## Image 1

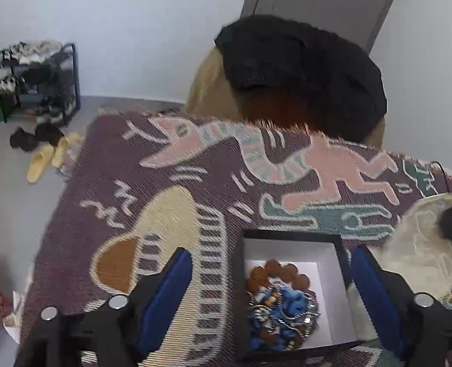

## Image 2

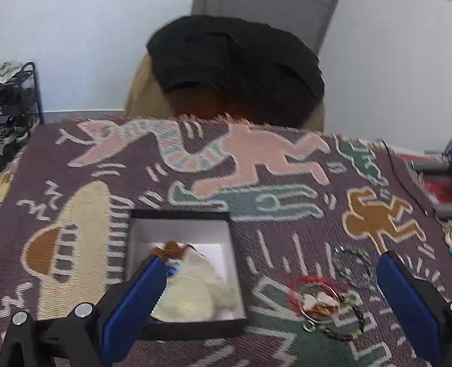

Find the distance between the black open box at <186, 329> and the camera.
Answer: 18.9 cm.
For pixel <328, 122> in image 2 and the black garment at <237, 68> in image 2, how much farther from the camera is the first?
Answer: 91.7 cm.
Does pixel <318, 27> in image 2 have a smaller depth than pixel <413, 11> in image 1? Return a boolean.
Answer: False
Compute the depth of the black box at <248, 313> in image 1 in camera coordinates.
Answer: 19.2 cm.
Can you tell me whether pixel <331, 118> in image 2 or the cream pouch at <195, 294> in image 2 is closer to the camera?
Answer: The cream pouch at <195, 294> in image 2.
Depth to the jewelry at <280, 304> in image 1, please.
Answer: 21.5 cm.
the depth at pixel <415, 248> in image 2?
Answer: 34.2 cm.
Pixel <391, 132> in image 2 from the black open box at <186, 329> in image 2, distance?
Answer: 120.5 cm.
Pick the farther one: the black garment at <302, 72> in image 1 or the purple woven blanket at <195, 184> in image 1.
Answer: The black garment.
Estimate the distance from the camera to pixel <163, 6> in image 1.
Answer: 124.7 cm.
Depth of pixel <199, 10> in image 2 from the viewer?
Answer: 131.3 cm.
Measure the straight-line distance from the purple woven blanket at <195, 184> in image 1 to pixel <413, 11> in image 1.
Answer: 158.4 cm.
